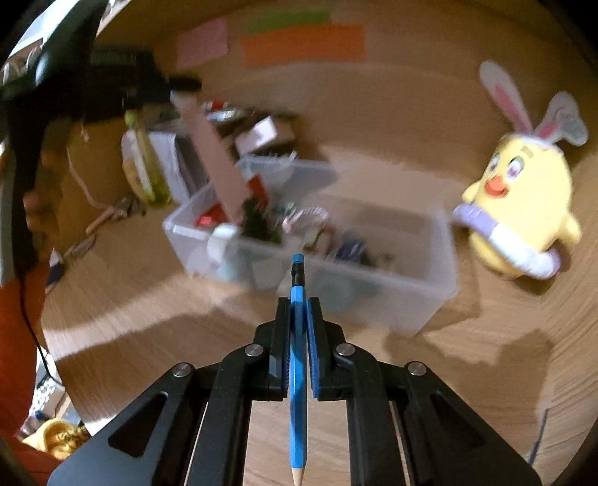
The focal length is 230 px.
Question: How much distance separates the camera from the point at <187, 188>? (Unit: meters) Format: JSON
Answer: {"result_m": 0.330}

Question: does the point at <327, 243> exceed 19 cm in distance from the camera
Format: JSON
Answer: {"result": true}

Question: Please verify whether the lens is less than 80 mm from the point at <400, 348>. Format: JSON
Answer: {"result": false}

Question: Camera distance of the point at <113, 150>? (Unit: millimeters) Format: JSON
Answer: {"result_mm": 352}

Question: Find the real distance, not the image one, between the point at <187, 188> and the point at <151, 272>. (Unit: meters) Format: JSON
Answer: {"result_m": 0.146}

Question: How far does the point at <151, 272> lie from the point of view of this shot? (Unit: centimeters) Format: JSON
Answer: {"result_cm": 26.0}

